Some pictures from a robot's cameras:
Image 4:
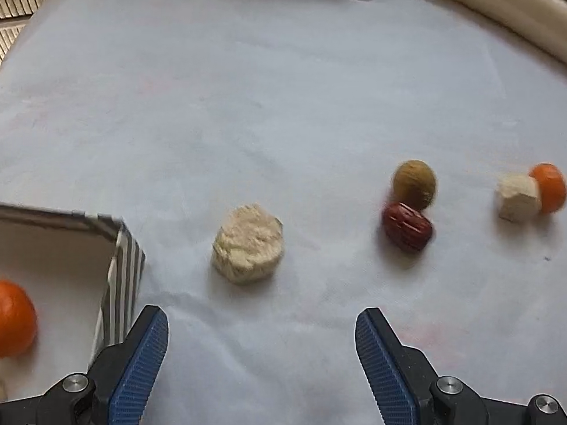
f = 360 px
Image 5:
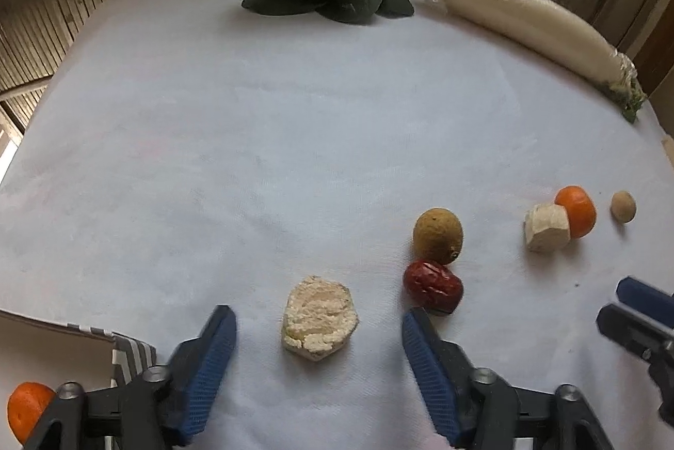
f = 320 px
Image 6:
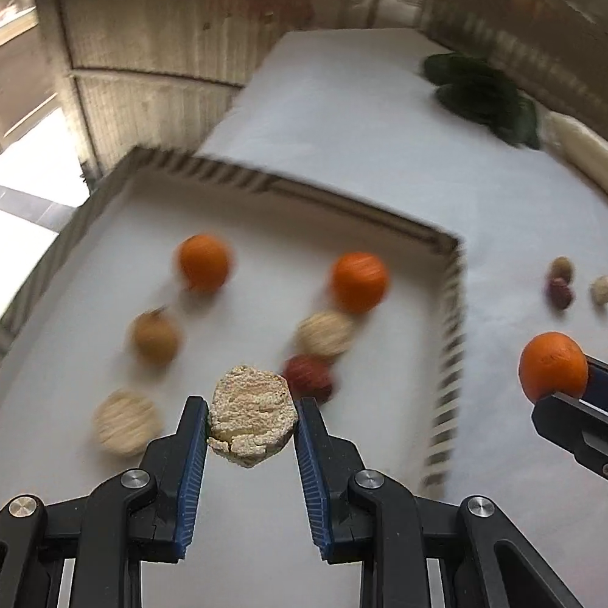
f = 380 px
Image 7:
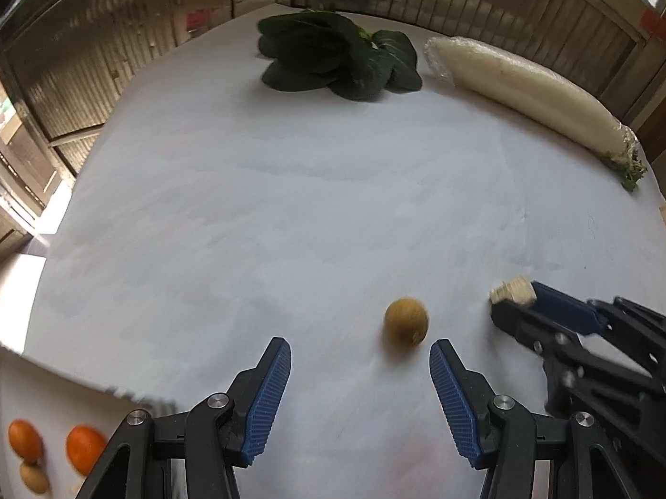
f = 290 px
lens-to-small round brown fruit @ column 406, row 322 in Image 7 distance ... 14 cm.
